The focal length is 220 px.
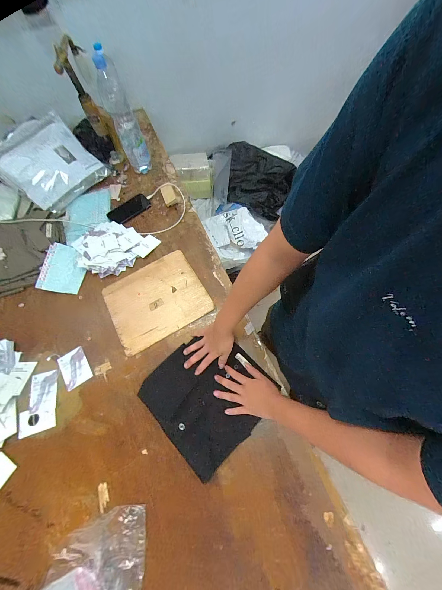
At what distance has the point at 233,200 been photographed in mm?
1232

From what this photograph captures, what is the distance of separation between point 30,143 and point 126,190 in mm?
314

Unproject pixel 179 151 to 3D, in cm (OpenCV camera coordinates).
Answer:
(-30.2, -104.2, 157.3)

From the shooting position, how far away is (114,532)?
45.7cm

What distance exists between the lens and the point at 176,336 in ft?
2.062

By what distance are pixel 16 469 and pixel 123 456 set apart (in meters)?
0.254

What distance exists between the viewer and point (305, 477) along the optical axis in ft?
1.610

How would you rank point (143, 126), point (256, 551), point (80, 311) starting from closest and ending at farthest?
point (256, 551) → point (80, 311) → point (143, 126)

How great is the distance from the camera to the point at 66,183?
79.7 centimetres

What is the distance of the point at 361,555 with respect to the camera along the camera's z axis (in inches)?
17.27

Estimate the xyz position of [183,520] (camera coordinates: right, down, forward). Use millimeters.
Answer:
(-82, 489, 471)

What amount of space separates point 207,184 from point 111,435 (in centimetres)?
125.7

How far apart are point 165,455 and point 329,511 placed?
1.240 ft

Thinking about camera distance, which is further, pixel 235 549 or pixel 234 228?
pixel 234 228

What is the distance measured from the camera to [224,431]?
1.723 feet

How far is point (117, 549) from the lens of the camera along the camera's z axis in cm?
45.0

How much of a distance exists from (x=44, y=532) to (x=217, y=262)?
2.496 ft

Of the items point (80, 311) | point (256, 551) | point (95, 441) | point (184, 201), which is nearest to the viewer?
point (256, 551)

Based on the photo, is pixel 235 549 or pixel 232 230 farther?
pixel 232 230

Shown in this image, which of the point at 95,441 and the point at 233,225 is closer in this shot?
the point at 95,441

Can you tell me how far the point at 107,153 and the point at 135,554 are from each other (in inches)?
48.21

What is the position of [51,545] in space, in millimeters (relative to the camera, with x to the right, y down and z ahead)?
(-357, 527, 456)

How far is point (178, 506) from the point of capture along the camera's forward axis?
0.479 meters
